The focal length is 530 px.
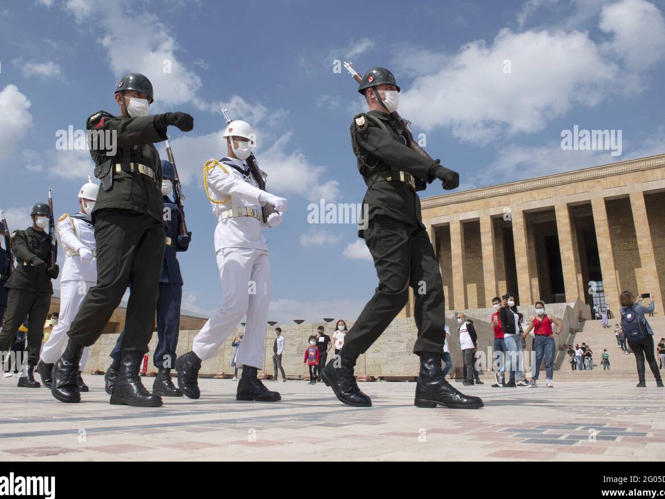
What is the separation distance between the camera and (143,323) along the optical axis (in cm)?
456

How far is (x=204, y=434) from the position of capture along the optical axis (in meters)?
2.29

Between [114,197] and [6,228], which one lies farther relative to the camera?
[6,228]

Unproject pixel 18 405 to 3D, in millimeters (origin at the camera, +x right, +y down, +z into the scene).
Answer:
(-2500, 1245, 4277)

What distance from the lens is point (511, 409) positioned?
13.0 ft

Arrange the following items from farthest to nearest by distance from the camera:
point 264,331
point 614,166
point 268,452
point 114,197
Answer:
point 614,166
point 264,331
point 114,197
point 268,452

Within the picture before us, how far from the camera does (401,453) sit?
1789 mm

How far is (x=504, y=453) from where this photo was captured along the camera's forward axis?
1.77 m

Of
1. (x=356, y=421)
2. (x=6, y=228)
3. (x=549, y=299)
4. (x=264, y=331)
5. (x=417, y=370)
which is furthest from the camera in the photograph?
(x=549, y=299)

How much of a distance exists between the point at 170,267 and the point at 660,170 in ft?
147

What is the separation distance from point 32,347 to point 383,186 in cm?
673

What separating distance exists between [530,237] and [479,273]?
5.86 m

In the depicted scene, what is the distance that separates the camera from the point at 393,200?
172 inches

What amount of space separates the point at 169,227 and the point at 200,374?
52.1 ft

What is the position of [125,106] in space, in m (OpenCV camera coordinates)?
(-1.83, -1.27, 4.69)

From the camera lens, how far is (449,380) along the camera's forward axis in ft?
53.2

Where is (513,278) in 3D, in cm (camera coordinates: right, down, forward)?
(1934, 304, 5636)

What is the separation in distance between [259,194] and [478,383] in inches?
426

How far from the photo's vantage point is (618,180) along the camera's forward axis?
42.5 m

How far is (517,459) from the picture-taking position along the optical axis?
1643 mm

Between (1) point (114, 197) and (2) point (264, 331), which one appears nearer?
(1) point (114, 197)

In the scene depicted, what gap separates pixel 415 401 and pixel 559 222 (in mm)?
43818

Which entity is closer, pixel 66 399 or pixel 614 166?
pixel 66 399
